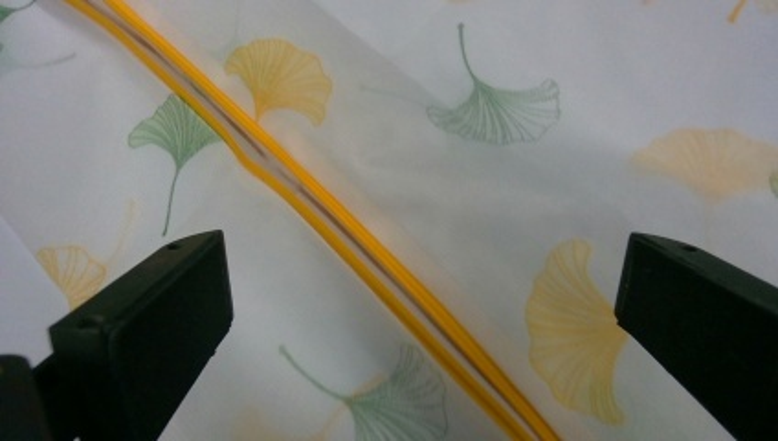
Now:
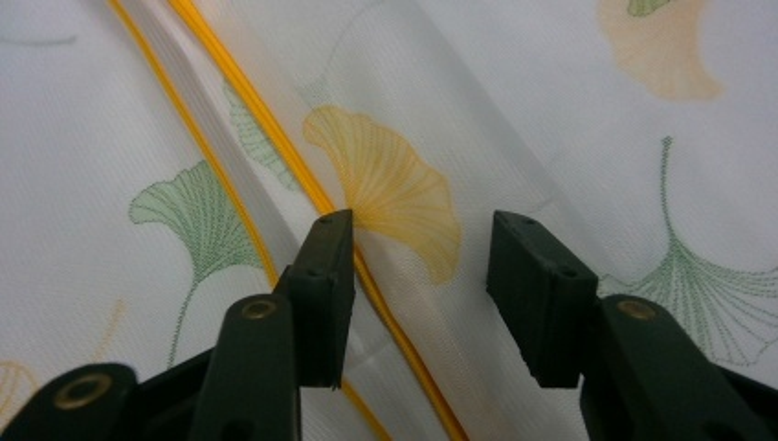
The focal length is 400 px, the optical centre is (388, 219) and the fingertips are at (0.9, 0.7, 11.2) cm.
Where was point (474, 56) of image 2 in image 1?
out of view
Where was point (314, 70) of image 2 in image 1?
[226, 37]
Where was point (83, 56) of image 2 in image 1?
[83, 61]
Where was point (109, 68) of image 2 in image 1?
[101, 64]
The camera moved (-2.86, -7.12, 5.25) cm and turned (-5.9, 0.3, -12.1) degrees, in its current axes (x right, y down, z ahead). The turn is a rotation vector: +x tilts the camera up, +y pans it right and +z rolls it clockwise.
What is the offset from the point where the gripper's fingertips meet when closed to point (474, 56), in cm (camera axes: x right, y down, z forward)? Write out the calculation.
Same point in image 1: out of view, so can't triangulate
Depth by eye ≈ 11.8 cm
Right of the camera = (x − centre x) × depth ÷ focal length = (474 − 388) × 11.8 ÷ 400 = 2.5 cm
Down from the camera = (y − centre y) × depth ÷ focal length = (56 − 219) × 11.8 ÷ 400 = -4.8 cm
Offset = (right, down, depth) − fingertips = (2.5, -4.8, 11.8) − (0.9, 0.7, 11.2) = (1.6, -5.5, 0.6) cm
Between the fingers? no
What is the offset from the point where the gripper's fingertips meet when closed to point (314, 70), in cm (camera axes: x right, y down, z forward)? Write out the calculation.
Same point in image 1: (226, 37)
Lens distortion: small
Corrected for the turn = (226, 37) rotated by (5.9, -0.3, 12.1) degrees = (263, -48)
Shift in y = -48 − 70 = -118 px
Pixels from centre = -48 − 219 = -267 px
Depth = (focal length × move down − pixels from centre × move ahead) ÷ shift = (400 × (-7.12) − (-267) × 5.25) ÷ (-118) = (-2848 − (-1401.75)) ÷ (-118) = -1446.25 ÷ (-118) = 12.3 cm
Right of the camera = (x − centre x) × depth ÷ focal length = (314 − 388) × 12.3 ÷ 400 = -2.3 cm
Down from the camera = (y − centre y) × depth ÷ focal length = (70 − 219) × 12.3 ÷ 400 = -4.6 cm
Offset = (right, down, depth) − fingertips = (-2.3, -4.6, 12.3) − (0.9, 0.7, 11.2) = (-3.2, -5.3, 1.1) cm
Between the fingers? no
